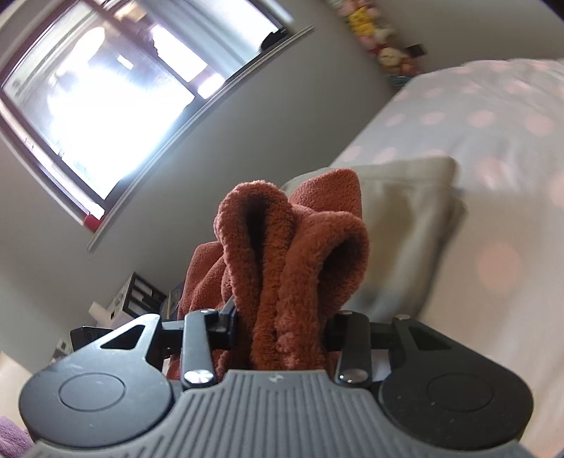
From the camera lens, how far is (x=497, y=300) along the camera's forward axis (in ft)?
0.728

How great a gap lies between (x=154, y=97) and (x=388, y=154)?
52.77 inches

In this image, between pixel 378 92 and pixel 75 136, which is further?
pixel 378 92

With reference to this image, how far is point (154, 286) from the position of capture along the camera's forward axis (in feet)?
4.601

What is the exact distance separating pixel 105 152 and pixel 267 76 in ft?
3.465

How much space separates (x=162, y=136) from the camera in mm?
1283

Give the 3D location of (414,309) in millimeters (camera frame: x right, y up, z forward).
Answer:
(178, -92, 302)

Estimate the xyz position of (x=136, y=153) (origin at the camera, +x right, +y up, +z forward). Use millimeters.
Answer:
(-804, 483, 1322)

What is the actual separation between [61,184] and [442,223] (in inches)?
74.43

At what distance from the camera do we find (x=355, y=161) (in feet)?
2.156

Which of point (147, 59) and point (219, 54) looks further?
point (219, 54)

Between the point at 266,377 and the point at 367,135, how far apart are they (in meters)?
0.771

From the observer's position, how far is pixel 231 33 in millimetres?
1340

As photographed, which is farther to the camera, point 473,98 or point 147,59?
point 147,59

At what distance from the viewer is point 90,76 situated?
1.107 metres

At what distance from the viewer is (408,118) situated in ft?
1.958

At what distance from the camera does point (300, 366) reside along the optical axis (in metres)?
0.082
